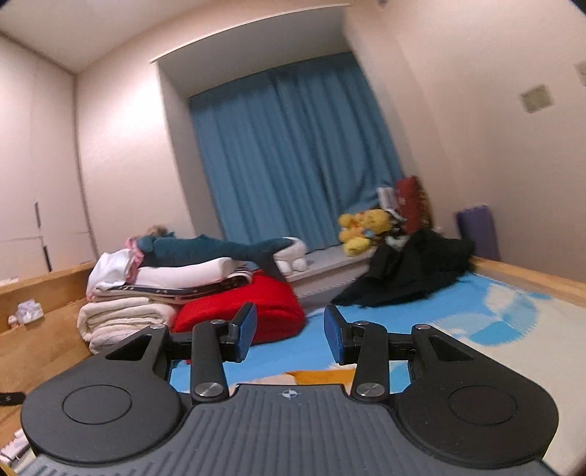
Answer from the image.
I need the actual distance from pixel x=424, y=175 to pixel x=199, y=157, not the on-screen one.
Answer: ~1.78 m.
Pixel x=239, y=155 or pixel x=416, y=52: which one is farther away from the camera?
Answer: Pixel x=239, y=155.
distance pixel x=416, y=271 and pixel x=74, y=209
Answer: ~2.14 m.
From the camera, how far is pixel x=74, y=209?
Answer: ~1.48 m.
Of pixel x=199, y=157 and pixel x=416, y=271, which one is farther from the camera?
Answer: Pixel x=199, y=157.
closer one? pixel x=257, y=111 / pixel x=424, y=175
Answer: Pixel x=424, y=175.
